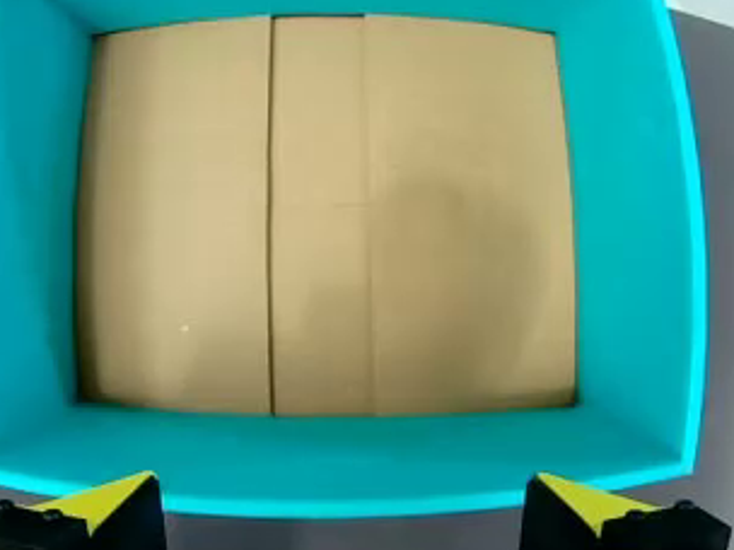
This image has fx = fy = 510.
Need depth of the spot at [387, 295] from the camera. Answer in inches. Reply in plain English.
The spot at [387, 295] lies at roughly 13.1 inches from the camera.

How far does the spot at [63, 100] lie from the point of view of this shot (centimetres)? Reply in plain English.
The spot at [63, 100] sits 29.7 centimetres from the camera.

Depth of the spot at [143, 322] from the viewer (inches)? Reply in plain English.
The range from the camera to the spot at [143, 322] is 12.8 inches.

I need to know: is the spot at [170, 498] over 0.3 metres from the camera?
no

